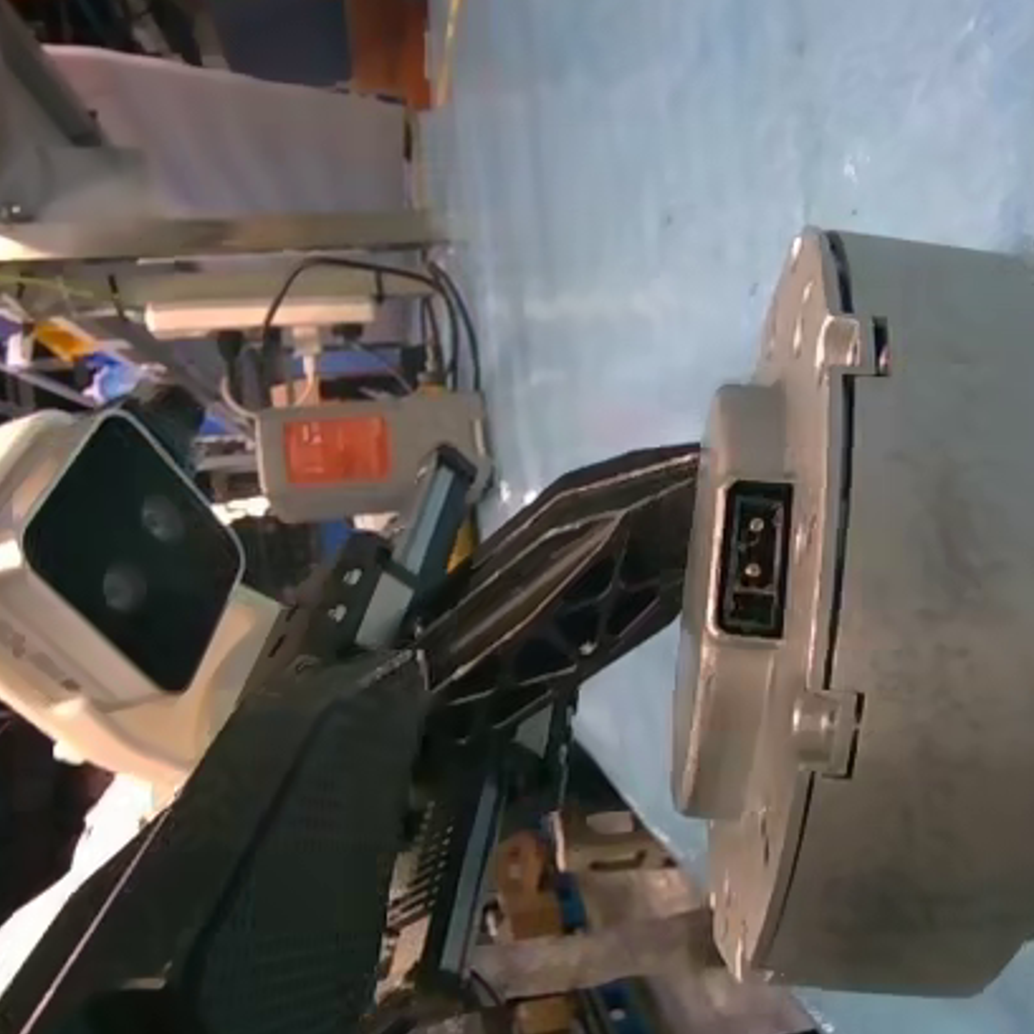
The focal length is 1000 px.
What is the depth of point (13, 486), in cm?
15.9
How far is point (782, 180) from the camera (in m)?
0.214
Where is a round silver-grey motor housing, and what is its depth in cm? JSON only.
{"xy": [908, 557], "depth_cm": 8.9}
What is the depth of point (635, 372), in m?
0.345
